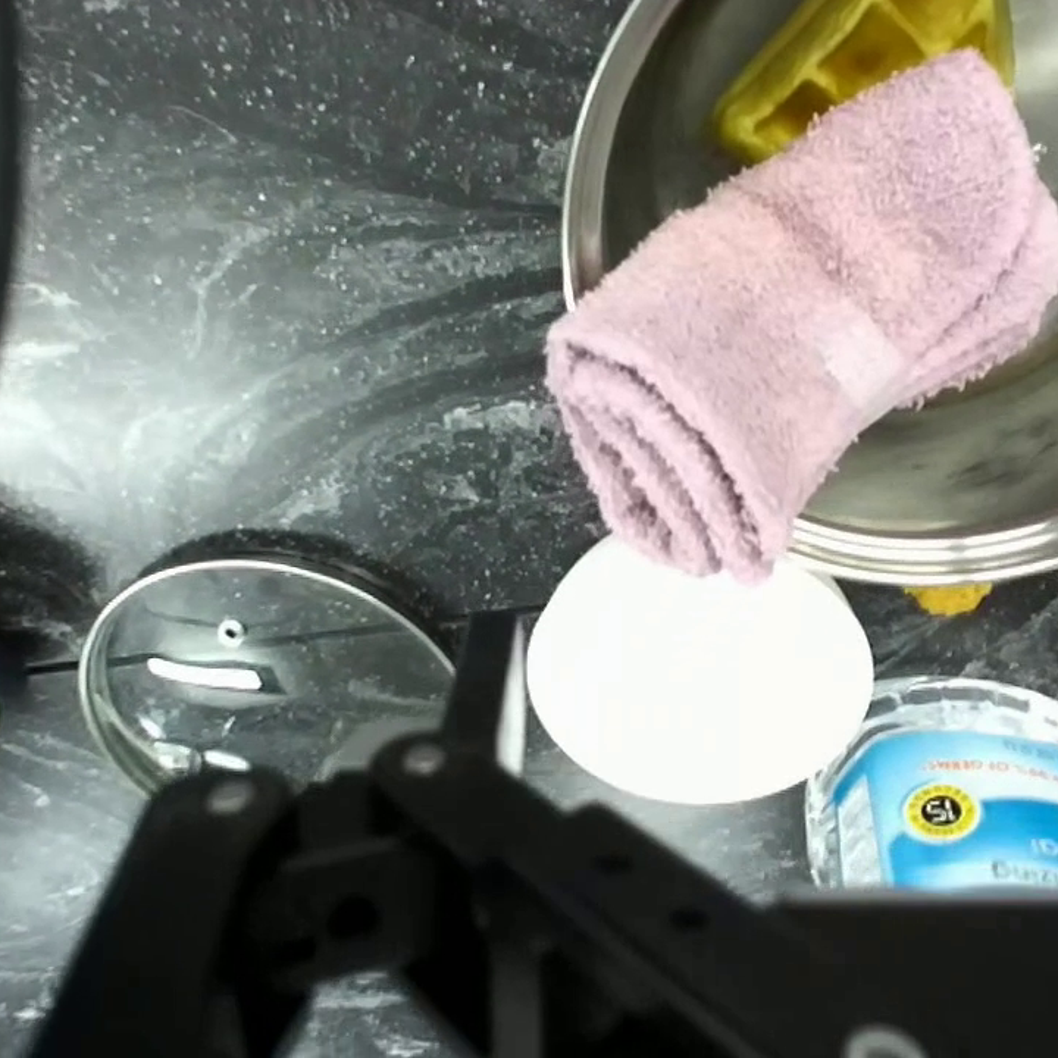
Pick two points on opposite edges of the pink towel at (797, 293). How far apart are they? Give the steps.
Real span ≈ 6.6 cm
Edges: (711, 197), (897, 406)
Apparent span = √((897 - 711)² + (406 - 197)²) = 280 px
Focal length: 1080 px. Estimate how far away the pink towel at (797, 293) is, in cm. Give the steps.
Distance from the camera = focal length × real span / apparent span = 1080 × 6.6 / 280 = 25.5 cm
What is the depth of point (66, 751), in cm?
48.7
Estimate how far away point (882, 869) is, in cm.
36.1
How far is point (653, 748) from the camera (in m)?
0.39
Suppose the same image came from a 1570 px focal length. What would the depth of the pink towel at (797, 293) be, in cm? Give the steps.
Distance from the camera = focal length × real span / apparent span = 1570 × 6.6 / 280 = 37.0 cm
